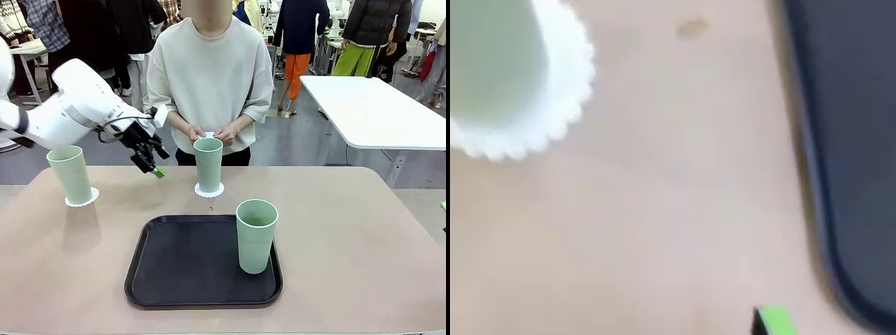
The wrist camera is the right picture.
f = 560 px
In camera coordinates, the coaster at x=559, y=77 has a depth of 28.4 cm.
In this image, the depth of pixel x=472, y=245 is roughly 26.9 cm.
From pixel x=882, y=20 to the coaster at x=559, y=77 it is 18.4 cm.
